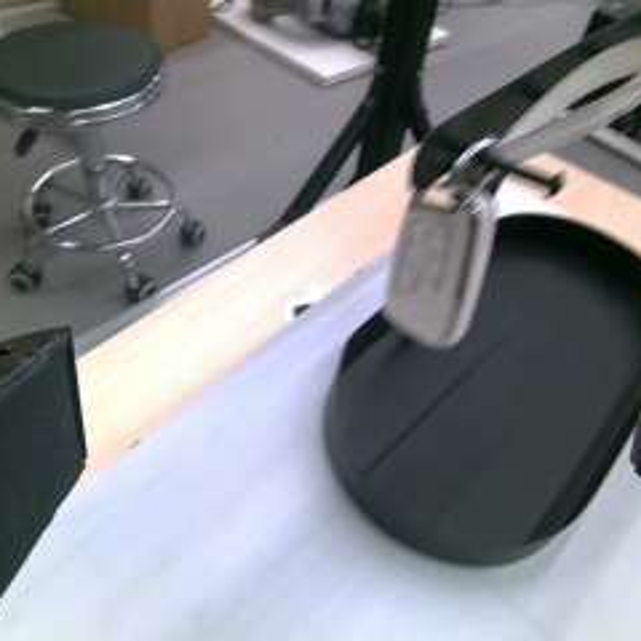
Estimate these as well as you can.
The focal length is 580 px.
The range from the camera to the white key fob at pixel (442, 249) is 8.9 inches.
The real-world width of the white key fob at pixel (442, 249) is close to 1.4 inches.
